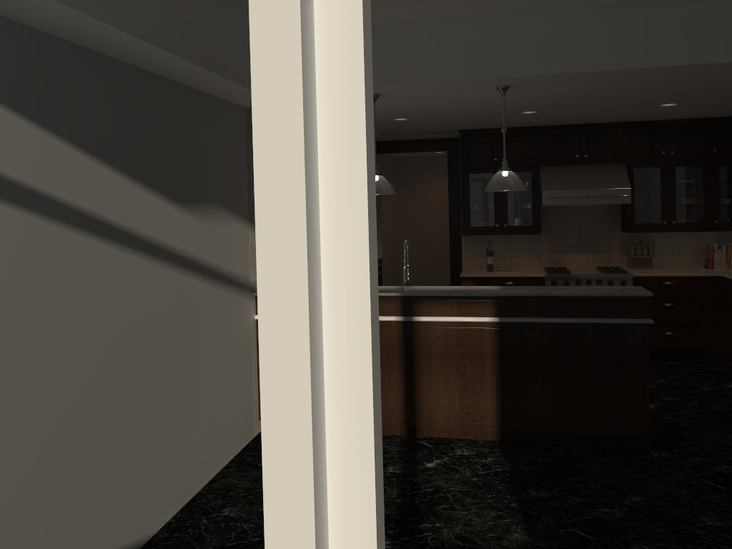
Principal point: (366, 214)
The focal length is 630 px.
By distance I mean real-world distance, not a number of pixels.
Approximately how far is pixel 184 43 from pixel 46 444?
1.94 metres

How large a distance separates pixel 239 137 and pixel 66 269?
209cm

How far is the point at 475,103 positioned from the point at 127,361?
360 cm

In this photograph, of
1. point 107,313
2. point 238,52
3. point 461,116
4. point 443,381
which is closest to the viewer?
point 107,313

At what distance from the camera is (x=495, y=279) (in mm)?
7135

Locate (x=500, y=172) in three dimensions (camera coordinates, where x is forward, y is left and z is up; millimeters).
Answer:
(4677, -999, 313)

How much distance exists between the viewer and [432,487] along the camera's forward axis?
3.84 m

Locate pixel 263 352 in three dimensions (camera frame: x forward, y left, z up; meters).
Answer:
(0.76, 0.12, -0.17)

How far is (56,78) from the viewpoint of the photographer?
2703 millimetres

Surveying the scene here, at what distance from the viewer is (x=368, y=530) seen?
2.64ft

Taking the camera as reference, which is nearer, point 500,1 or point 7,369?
point 7,369

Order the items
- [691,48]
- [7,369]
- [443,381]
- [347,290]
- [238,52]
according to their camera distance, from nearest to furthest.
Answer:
1. [347,290]
2. [7,369]
3. [238,52]
4. [691,48]
5. [443,381]

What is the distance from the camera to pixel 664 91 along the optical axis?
5.15 meters

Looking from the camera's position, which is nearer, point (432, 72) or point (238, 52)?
point (238, 52)

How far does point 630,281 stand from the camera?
6793 mm

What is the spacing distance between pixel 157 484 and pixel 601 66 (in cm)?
374

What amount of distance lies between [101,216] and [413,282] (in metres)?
8.85

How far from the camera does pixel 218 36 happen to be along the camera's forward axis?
3.59 metres

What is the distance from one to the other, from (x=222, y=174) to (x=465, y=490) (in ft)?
8.36

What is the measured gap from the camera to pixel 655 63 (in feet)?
13.7

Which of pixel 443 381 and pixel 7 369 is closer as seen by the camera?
pixel 7 369

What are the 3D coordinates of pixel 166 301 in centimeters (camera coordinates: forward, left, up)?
(356, 112, -49)

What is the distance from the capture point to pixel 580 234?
7.52 metres
